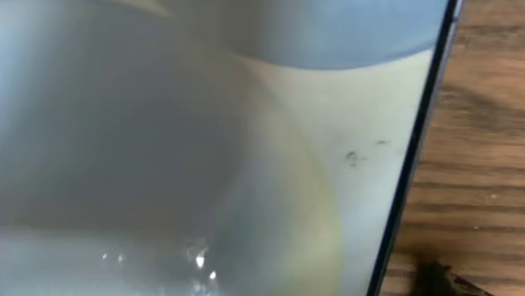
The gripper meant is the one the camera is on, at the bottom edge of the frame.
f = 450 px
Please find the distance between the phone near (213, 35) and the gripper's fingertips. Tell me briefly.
About 0.05 m from the phone near (213, 35).
